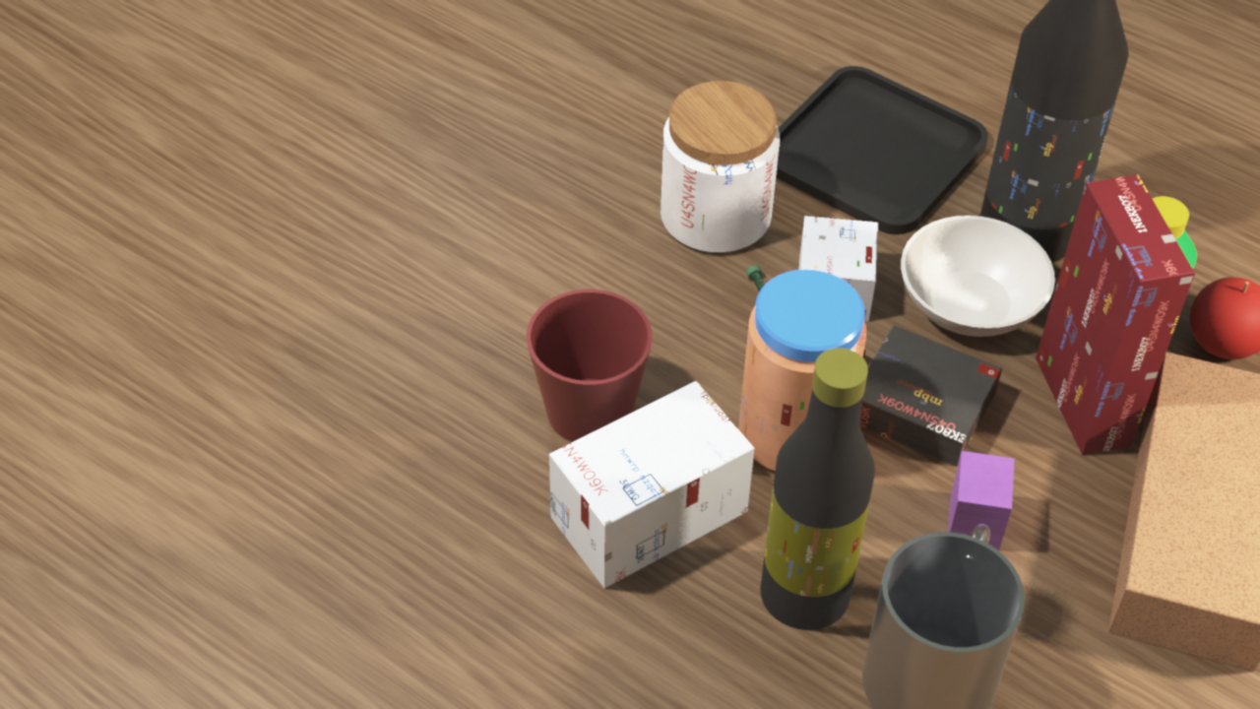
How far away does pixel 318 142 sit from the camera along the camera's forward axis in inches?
58.52

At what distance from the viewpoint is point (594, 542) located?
1.190m

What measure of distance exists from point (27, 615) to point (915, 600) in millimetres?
576

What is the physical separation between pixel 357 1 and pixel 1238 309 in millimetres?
786

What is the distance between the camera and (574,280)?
54.82 inches

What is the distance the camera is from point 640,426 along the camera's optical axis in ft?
3.967

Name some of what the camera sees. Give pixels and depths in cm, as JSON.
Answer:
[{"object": "bottle", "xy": [820, 500], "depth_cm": 108.8}, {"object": "tray", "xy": [877, 149], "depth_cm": 148.7}]

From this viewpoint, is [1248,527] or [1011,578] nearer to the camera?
[1011,578]

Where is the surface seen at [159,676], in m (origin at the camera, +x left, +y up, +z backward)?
(0.299, -0.205, -1.165)

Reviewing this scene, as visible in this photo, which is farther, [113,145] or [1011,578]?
[113,145]

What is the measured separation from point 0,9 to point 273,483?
589 millimetres

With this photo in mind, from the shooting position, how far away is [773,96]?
60.26 inches

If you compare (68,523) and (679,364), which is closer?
(68,523)

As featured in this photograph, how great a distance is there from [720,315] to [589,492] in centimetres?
24.9

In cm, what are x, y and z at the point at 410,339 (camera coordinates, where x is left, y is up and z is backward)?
(16.2, 1.1, -135.1)

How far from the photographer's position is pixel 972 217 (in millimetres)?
1391

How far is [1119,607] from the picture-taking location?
117.3 centimetres

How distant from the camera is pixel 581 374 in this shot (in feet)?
4.332
